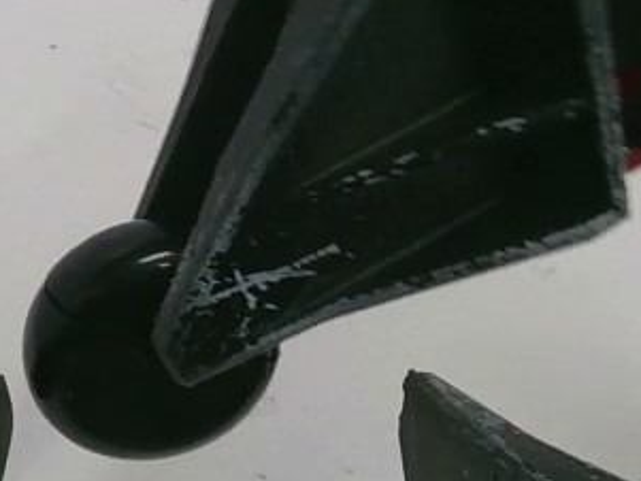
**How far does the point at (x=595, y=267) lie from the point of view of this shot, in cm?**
53.8 centimetres or so.

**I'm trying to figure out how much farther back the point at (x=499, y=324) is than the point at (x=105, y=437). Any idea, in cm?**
Roughly 33.8 centimetres.

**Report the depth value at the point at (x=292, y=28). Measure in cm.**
Approximately 12.4 centimetres.

